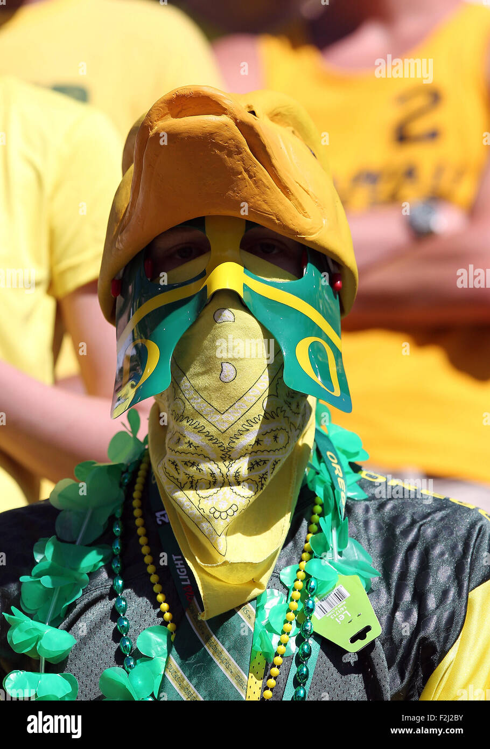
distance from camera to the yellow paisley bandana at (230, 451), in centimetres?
Close to 93.2 centimetres.
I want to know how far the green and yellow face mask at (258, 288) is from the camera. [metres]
0.948 metres.
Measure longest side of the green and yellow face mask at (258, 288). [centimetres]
17.1 centimetres.
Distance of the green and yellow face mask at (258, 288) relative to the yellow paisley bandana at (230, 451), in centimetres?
12.6 centimetres or so.
